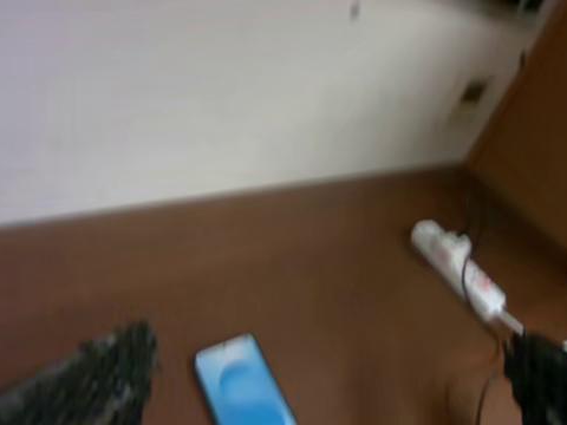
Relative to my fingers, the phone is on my left.
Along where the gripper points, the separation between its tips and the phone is 22.5 centimetres.
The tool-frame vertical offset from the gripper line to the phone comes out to 30.3 centimetres down.
